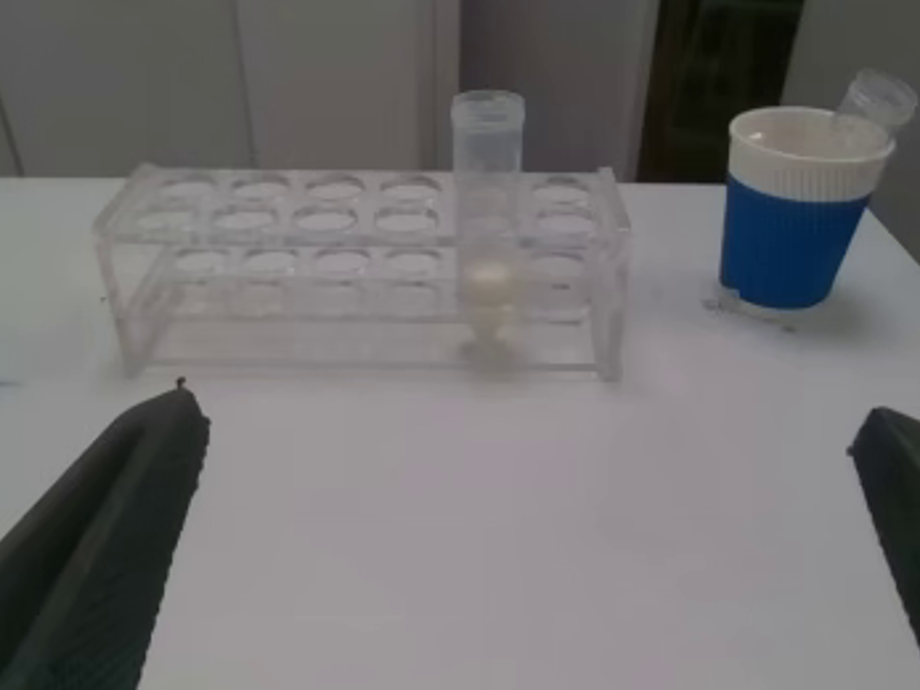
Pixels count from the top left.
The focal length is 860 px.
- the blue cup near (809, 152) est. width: 6.3 cm
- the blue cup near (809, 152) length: 10.2 cm
